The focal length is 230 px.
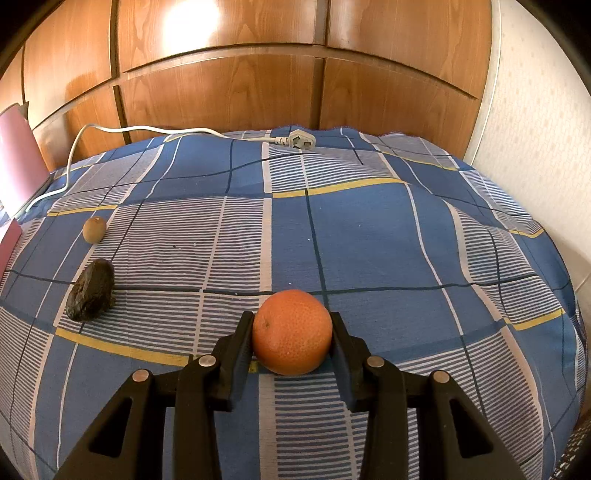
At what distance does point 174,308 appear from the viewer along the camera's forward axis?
0.412 ft

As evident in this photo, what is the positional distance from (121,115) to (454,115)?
0.697 metres

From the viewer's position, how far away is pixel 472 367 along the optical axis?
0.328ft

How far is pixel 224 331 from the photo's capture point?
0.118 metres

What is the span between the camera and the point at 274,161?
218 millimetres

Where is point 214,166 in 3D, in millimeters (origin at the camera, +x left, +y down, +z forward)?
(89, -106, 239)

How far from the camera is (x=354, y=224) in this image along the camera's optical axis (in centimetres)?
18.5

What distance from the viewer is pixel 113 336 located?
10.5 cm

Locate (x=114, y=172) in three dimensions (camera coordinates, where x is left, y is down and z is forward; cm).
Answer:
(26.7, -12.9, 25.0)

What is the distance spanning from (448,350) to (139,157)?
1.432ft

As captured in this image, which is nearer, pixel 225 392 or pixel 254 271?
pixel 225 392

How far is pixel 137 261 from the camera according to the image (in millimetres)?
149

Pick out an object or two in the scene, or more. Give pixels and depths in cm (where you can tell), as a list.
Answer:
- small kiwi (94, 229)
- orange (292, 331): 9.1 cm
- dark avocado (91, 289)
- checked blue cloth (369, 229): 18.2 cm

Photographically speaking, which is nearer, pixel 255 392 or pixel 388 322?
pixel 255 392

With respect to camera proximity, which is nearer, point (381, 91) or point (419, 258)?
point (419, 258)

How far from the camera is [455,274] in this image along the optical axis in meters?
0.154

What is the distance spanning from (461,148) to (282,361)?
59.2cm

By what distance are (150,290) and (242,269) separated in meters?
0.067
